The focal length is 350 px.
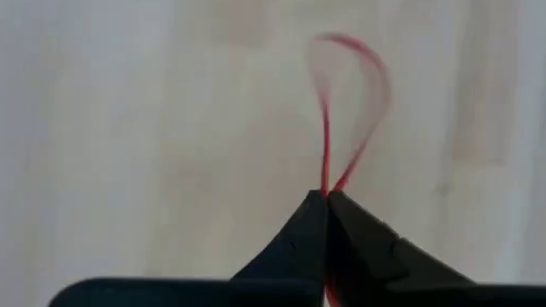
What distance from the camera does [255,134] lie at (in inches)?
6.49

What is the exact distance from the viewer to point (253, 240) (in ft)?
0.549

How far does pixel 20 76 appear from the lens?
0.159 meters

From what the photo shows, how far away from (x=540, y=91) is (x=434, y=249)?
9.6cm

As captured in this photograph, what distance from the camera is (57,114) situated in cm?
16.1

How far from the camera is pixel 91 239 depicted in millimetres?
164

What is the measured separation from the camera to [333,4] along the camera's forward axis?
16.3 centimetres

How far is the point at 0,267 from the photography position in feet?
0.536

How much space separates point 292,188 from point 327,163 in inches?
0.81

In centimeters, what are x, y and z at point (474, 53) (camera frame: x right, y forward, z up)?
(10.0, 16.7, 5.0)

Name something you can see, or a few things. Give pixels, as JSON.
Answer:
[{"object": "red rubber band", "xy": [351, 84]}]

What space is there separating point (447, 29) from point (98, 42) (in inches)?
6.55

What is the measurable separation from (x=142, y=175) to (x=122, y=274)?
0.156ft

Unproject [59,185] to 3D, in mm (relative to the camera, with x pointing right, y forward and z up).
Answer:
(-99, 163, -15)

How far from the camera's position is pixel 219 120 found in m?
0.164
